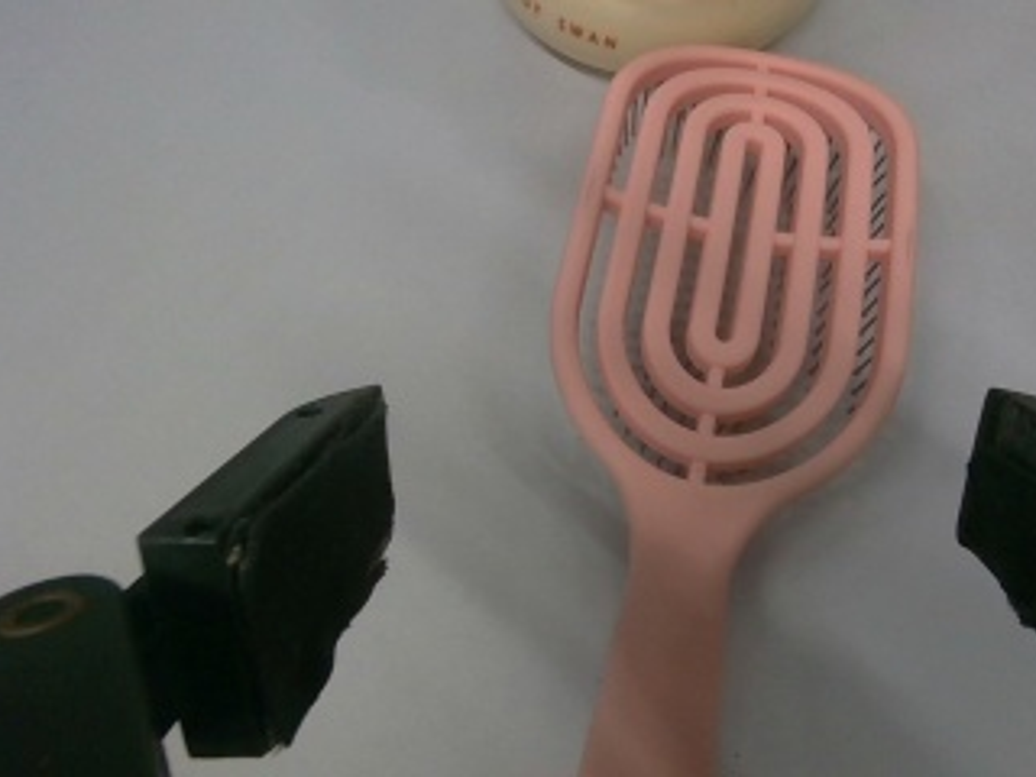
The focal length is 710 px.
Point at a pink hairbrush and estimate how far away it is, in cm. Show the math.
Location: (733, 302)
Edges: (569, 408), (880, 422)
Size in pixels = sqrt((880 - 569)^2 + (422 - 408)^2) = 311 px
Physical size ≈ 6.1 cm
Depth = focal length * physical size / size in pixels = 710 * 6.1 / 311 = 13.9 cm
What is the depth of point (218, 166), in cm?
20.0
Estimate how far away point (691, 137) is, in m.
0.159
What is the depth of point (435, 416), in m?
0.174
